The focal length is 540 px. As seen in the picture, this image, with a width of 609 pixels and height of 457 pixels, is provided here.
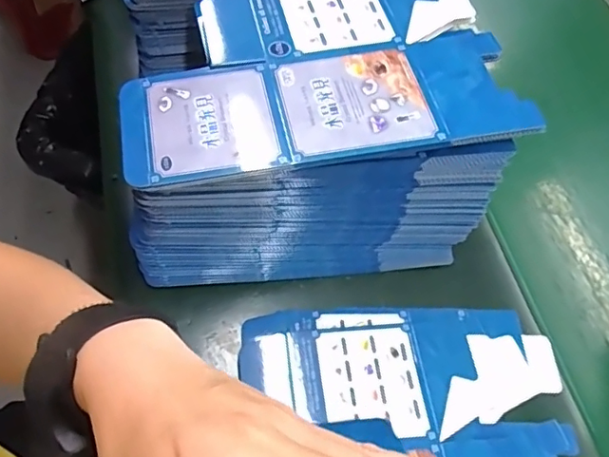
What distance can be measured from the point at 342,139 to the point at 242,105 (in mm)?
63

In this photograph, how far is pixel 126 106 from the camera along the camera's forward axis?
12.54 inches

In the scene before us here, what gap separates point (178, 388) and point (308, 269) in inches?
9.30

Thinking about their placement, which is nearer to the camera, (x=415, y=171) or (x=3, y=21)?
(x=415, y=171)

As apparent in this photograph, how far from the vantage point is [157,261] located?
0.400 meters

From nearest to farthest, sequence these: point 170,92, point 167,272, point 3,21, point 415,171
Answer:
1. point 170,92
2. point 415,171
3. point 167,272
4. point 3,21

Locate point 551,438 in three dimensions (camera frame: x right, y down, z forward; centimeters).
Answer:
(16.3, 14.0, 40.1)

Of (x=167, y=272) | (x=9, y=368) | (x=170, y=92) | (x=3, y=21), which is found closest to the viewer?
(x=9, y=368)

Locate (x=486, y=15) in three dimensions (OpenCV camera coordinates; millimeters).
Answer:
(266, -317, 836)

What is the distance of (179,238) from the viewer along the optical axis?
0.395 metres

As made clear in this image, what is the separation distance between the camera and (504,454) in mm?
379

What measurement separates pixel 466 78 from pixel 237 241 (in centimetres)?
18.9

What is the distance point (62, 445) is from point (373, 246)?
0.263m

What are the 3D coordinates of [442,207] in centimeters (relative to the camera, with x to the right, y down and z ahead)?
(9.4, -1.6, 39.7)

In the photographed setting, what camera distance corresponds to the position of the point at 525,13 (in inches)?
31.72

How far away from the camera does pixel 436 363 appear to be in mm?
401

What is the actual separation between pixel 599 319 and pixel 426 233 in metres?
0.155

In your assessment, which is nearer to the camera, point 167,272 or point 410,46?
point 410,46

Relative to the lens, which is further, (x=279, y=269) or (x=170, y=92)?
(x=279, y=269)

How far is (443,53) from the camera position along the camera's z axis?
0.354m

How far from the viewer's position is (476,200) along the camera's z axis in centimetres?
39.4

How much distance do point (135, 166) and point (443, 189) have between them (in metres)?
0.206

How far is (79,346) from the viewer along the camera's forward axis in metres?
0.225
